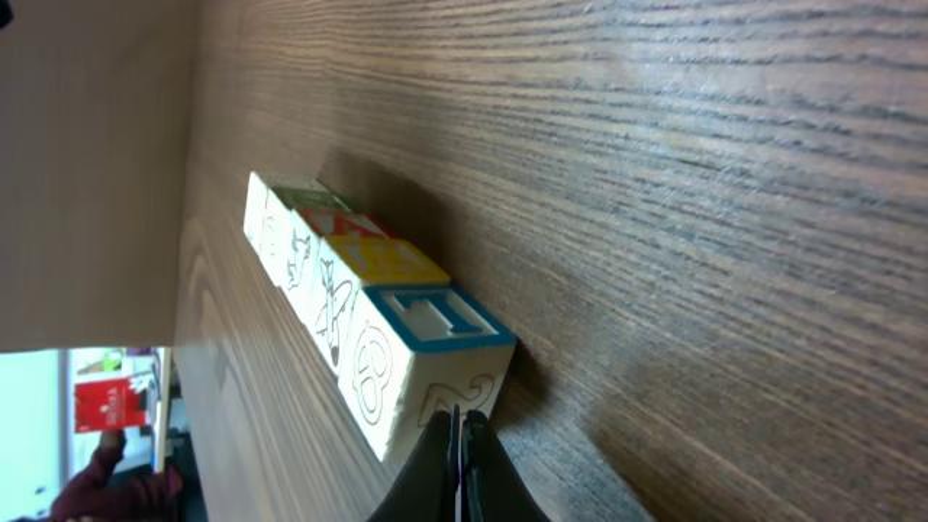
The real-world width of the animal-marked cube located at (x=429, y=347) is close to 0.043 m.
